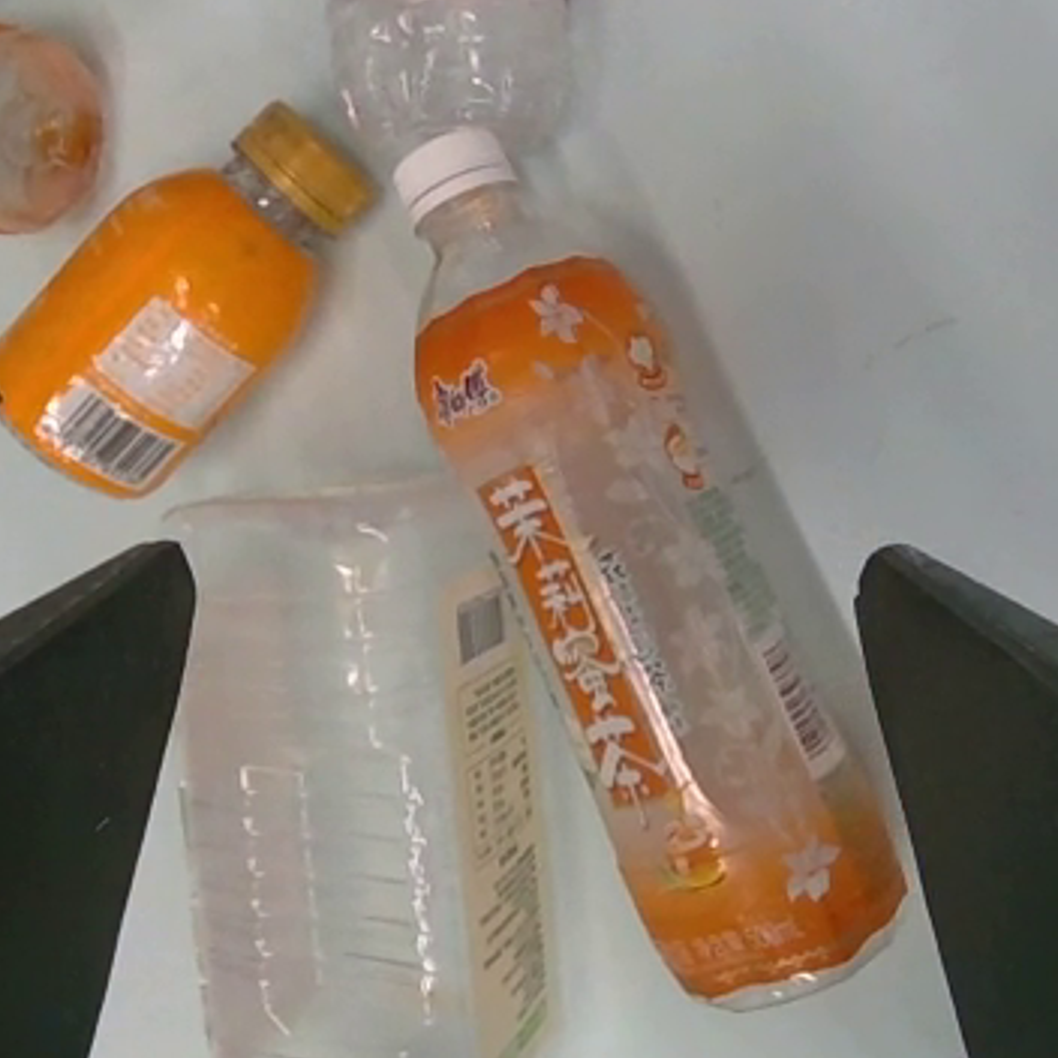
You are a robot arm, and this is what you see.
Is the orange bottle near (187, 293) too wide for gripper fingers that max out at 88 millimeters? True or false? False.
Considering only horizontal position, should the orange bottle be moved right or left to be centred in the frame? right
